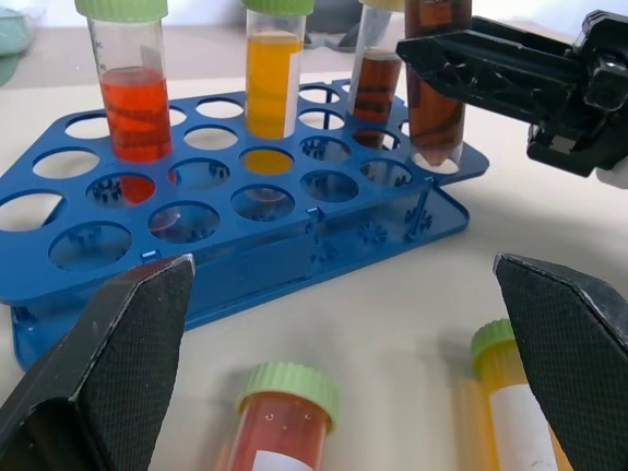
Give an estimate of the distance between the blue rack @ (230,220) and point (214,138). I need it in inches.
~3.8 inches.
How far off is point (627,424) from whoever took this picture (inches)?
~2.4 inches.
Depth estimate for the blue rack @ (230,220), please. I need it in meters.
~0.178 meters.
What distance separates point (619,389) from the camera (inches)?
~2.5 inches.
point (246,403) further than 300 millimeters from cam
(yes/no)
No.
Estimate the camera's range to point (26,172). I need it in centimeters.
~19.1 centimeters.
